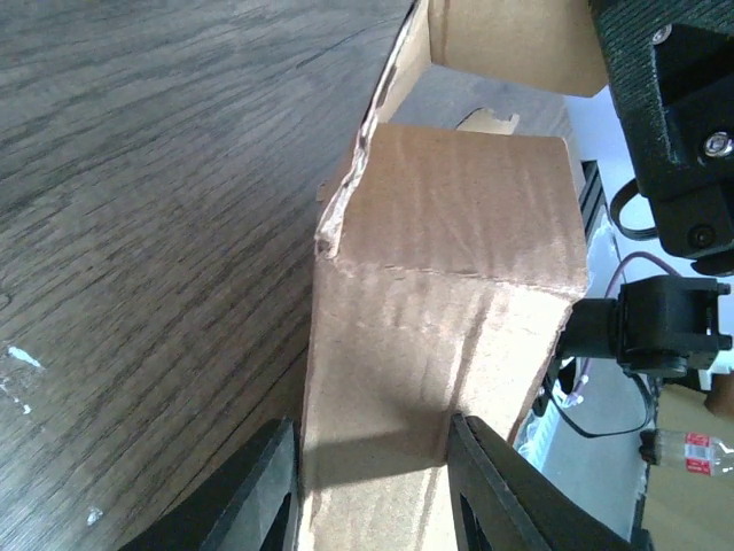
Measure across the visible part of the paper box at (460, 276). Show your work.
Actual size ≈ 4.7 cm
Opposite edges: (315, 264), (585, 287)
Size in the image = sqrt((585 - 315)^2 + (287 - 264)^2) = 271 px
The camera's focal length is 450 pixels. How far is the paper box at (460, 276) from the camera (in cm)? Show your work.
Depth = focal length * actual size / size in the image = 450 * 4.7 / 271 = 7.8 cm
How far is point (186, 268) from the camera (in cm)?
19.5
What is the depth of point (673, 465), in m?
0.782
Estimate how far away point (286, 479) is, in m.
0.084
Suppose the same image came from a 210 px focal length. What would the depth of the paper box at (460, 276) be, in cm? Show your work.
Depth = focal length * actual size / size in the image = 210 * 4.7 / 271 = 3.6 cm
